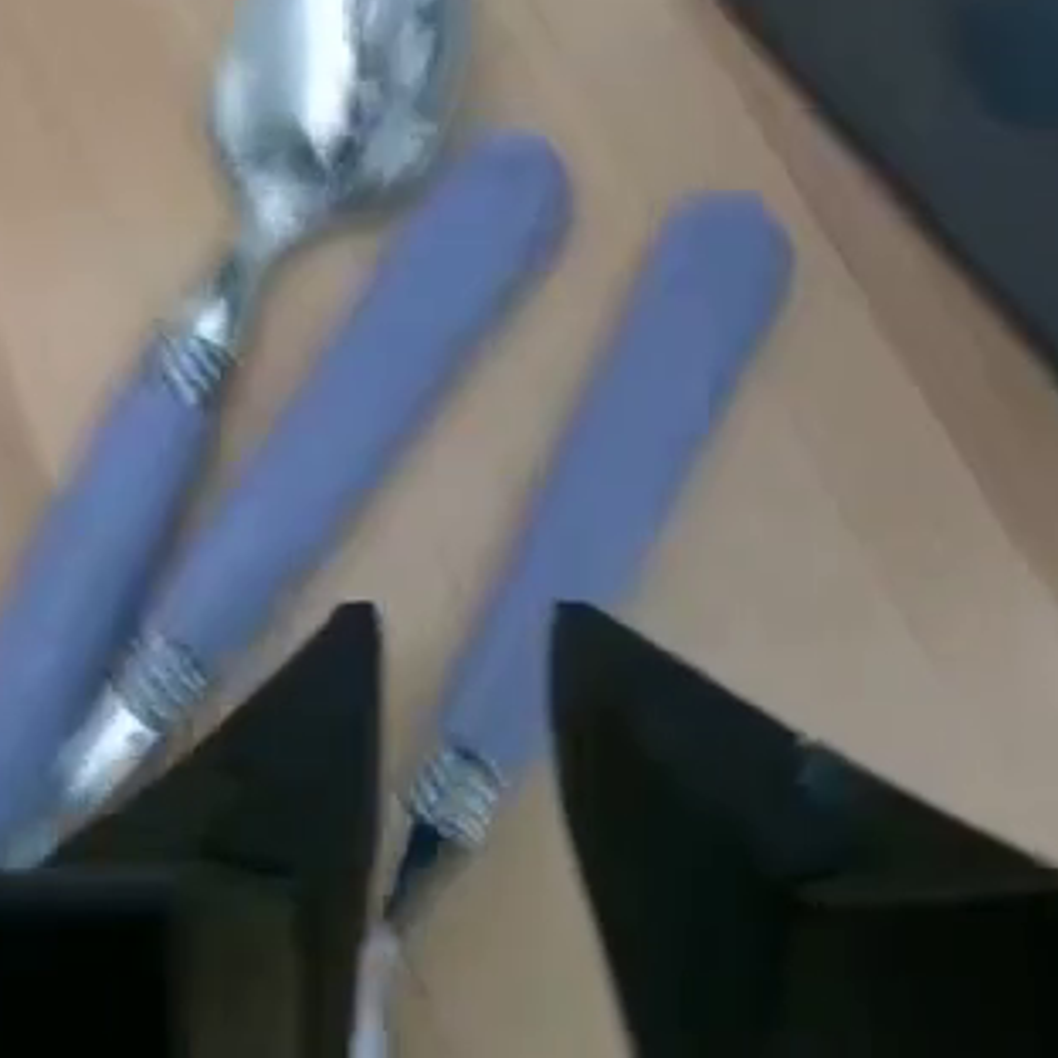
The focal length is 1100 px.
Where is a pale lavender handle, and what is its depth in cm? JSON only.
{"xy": [710, 289], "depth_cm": 15.0}
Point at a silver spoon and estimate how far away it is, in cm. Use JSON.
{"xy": [334, 93], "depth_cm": 14.8}
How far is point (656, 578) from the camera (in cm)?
14.2
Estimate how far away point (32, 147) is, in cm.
16.0
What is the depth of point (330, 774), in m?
0.069
